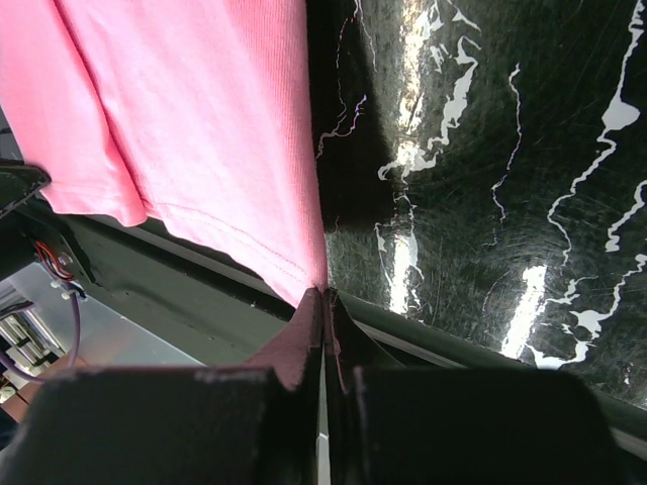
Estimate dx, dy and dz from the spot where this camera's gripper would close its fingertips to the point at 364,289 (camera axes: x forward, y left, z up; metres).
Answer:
(0.036, -0.019, -0.001)

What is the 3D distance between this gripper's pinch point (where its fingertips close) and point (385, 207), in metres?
0.042

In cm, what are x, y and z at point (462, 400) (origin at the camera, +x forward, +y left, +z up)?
(3.3, -1.1, -1.3)

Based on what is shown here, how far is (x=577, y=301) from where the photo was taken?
0.130 meters

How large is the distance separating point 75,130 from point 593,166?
243 mm

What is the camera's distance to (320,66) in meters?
0.131

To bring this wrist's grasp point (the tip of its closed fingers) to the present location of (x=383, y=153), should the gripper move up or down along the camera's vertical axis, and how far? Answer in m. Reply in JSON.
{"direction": "up", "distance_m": 0.052}

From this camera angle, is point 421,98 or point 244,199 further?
point 244,199

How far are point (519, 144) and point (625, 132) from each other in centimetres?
2.4

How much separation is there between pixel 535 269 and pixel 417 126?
62 millimetres

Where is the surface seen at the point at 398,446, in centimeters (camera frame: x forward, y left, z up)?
(3.4, -0.6, -1.7)

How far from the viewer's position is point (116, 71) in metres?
0.176

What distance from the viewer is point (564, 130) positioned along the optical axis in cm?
10.4

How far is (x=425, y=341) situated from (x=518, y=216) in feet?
0.266

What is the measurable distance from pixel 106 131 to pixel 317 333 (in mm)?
171

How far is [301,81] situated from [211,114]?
0.049 m

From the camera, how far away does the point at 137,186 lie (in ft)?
0.730

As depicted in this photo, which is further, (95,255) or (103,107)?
(95,255)

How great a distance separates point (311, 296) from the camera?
0.446ft

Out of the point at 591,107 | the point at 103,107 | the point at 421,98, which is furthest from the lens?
the point at 103,107

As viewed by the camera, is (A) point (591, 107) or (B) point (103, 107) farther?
(B) point (103, 107)

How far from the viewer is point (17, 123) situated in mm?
245

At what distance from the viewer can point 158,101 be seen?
172 mm

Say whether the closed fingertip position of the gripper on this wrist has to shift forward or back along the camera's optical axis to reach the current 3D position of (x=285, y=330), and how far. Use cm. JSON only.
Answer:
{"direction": "back", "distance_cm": 4.8}

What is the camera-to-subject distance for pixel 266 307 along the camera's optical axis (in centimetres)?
24.7

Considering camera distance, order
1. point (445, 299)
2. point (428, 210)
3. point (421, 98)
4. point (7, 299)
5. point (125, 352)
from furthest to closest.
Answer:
point (7, 299) > point (125, 352) > point (445, 299) > point (428, 210) > point (421, 98)

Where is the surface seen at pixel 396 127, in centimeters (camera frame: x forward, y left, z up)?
(12.9, -2.3, 3.9)
